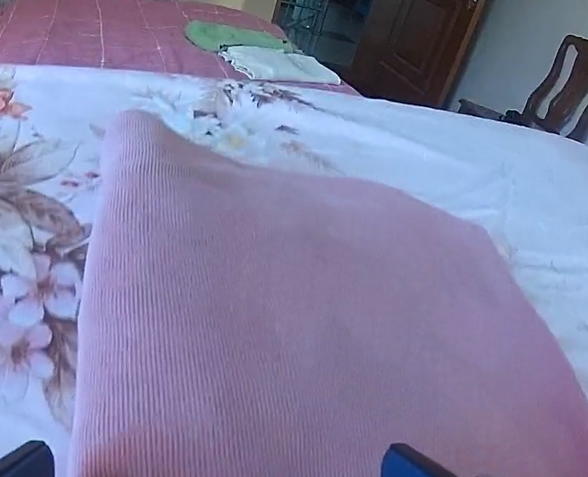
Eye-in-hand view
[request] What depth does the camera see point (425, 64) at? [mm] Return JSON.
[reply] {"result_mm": 3039}
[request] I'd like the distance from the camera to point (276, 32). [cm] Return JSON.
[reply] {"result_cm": 182.8}
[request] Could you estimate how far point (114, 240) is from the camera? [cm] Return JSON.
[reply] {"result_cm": 21.4}
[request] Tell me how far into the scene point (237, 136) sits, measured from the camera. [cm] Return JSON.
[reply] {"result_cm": 42.3}
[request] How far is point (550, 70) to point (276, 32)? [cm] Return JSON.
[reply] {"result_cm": 145.2}
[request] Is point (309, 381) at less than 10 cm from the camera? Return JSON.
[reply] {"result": false}
